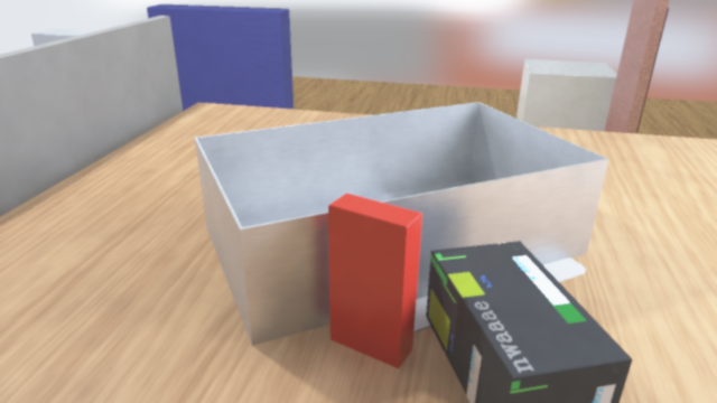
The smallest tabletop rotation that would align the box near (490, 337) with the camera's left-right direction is 78°.
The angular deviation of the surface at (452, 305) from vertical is 0°.
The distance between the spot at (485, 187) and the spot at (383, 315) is 15.4 cm.
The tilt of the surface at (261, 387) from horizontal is 0°.
